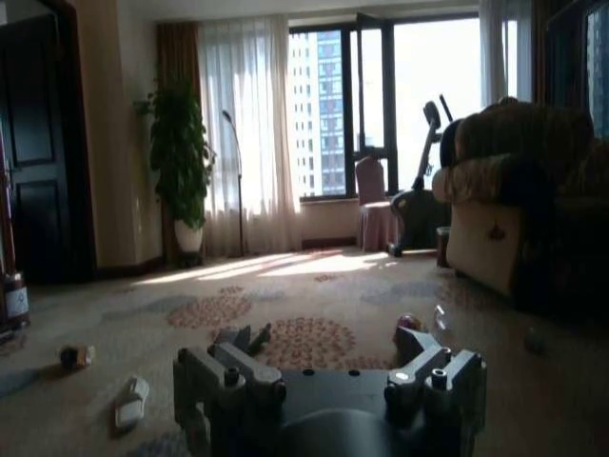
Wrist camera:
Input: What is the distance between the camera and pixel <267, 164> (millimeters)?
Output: 4075
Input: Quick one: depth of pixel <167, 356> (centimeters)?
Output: 146.2
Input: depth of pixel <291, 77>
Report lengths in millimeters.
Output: 4103
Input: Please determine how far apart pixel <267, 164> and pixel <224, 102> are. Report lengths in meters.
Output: 0.838
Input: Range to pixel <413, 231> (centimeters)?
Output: 336.8
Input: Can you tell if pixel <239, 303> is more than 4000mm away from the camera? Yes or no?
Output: No.
